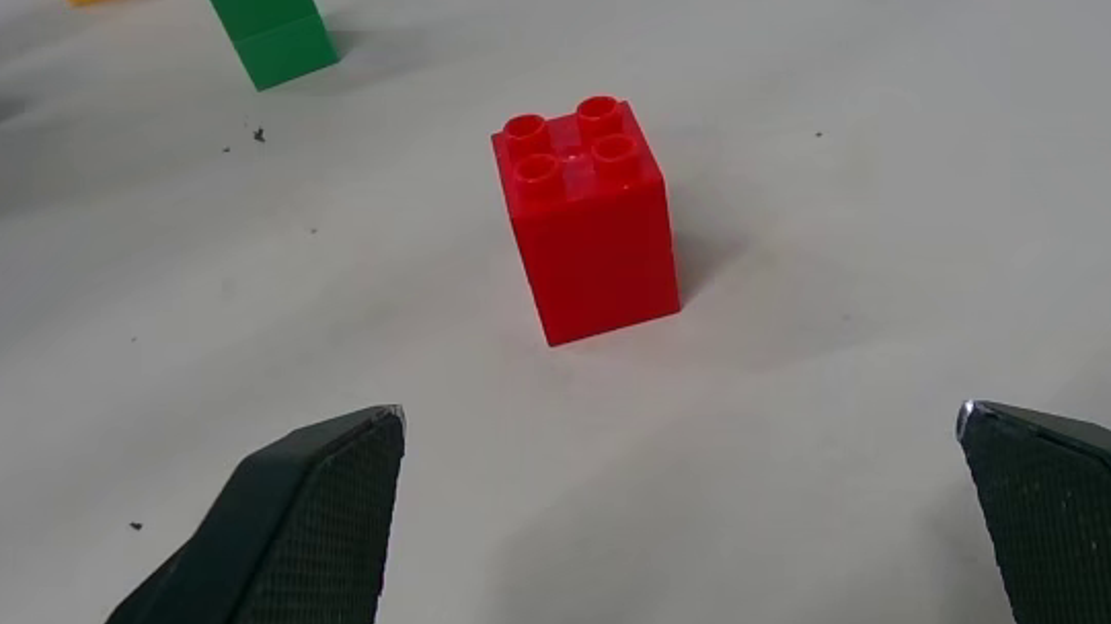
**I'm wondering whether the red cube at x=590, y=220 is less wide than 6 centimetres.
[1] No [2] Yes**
[2] Yes

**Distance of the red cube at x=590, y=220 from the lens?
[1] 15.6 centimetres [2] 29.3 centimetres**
[1] 15.6 centimetres

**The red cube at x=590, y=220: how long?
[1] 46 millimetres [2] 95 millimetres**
[1] 46 millimetres

